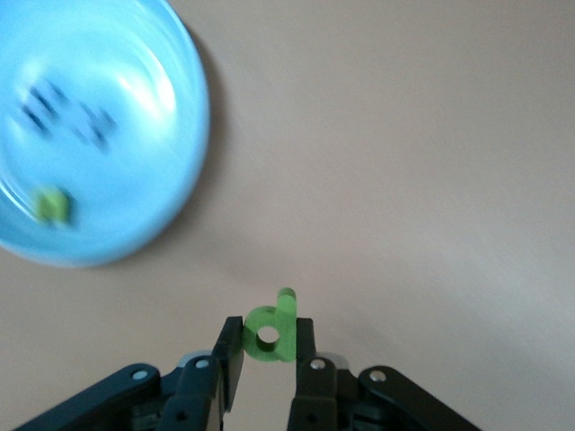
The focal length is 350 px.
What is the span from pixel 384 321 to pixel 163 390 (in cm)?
16.4

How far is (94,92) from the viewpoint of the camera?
0.239 metres

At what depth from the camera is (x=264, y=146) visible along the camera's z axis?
23.7 cm

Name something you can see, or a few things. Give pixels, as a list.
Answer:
- green letter [272, 329]

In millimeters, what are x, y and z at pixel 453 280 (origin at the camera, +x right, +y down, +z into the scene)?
(108, 41, 230)

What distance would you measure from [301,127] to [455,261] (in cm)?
13.6

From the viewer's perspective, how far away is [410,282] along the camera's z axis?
0.233m

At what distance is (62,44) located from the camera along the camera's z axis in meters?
0.238

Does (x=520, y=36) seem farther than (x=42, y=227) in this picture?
No

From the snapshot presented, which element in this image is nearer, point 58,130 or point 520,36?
point 520,36

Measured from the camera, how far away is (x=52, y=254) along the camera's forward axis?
236 millimetres

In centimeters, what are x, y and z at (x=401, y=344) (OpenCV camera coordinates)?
(7.5, 8.5, 23.6)

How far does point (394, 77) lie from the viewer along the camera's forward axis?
227mm

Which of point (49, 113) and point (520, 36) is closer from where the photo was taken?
point (520, 36)

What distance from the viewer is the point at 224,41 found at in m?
0.236

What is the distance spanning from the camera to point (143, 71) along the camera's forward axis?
0.233 m

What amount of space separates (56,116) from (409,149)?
245mm

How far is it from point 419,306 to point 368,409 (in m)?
0.143
